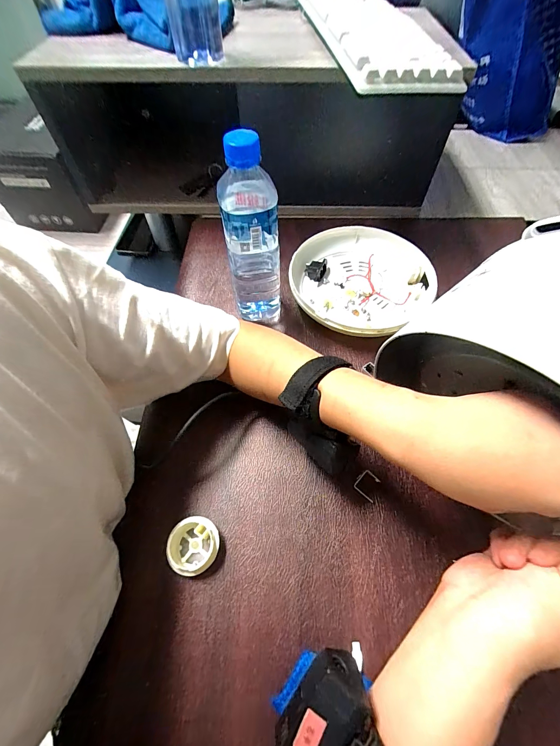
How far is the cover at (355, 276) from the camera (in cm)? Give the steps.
Edge pixels: (289, 281), (437, 282)
Physical span ≈ 22.1 cm
Apparent span = √((437 − 289)² + (282 − 281)²) = 148 px
Focal length ≈ 310 px
Distance = focal length × physical span / apparent span = 310 × 22.1 / 148 = 46.3 cm
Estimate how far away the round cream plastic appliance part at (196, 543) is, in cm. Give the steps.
Edge pixels: (192, 516), (192, 577)
Physical span ≈ 5.9 cm
Apparent span = 577 − 516 = 61 px
Distance = focal length × physical span / apparent span = 310 × 5.9 / 61 = 30.0 cm
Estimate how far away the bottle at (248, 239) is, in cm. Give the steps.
Edge pixels: (243, 129), (253, 322)
Physical span ≈ 23.0 cm
Apparent span = √((253 − 243)² + (322 − 129)²) = 193 px
Distance = focal length × physical span / apparent span = 310 × 23.0 / 193 = 36.9 cm
